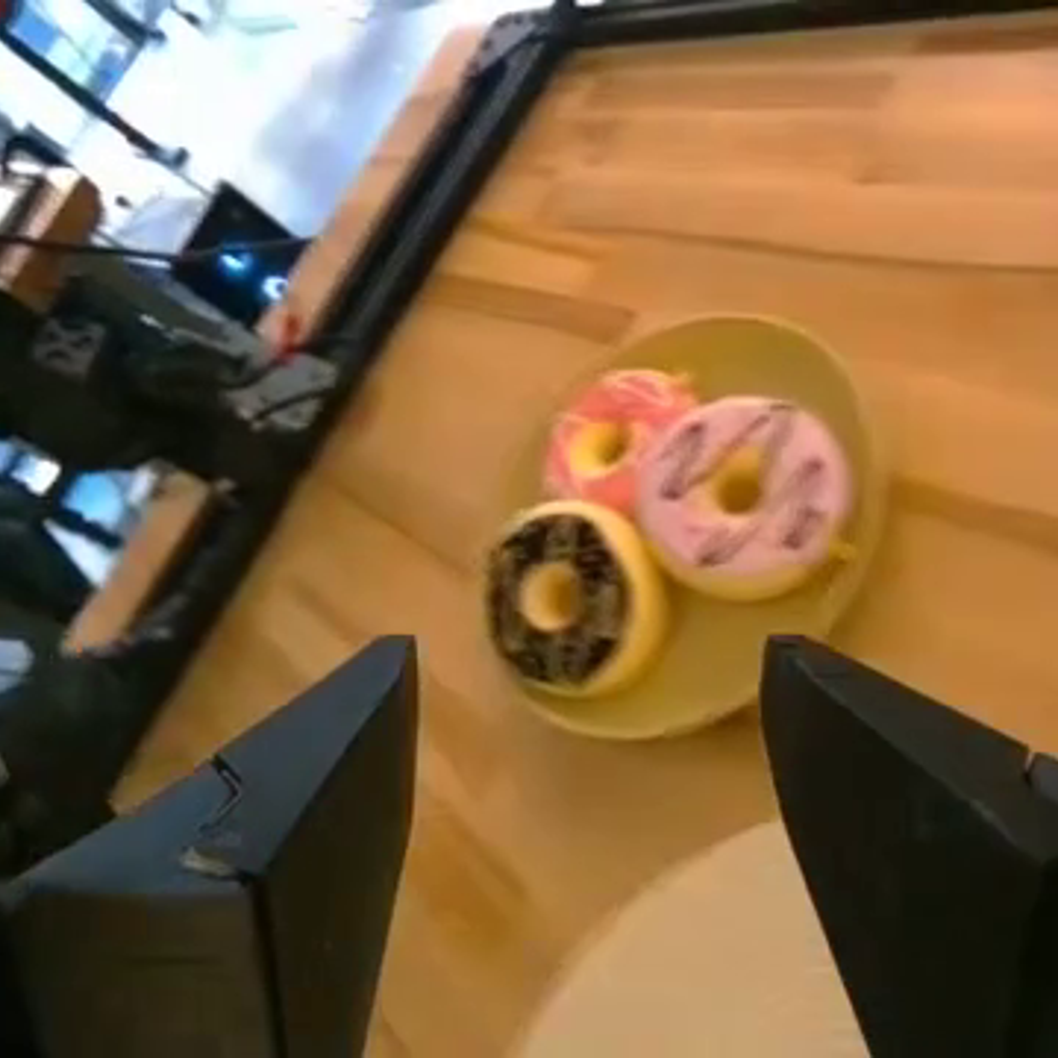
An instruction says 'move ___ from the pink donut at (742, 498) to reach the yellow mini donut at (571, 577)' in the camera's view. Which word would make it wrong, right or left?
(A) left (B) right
B
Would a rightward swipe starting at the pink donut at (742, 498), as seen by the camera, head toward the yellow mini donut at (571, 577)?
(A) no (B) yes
A
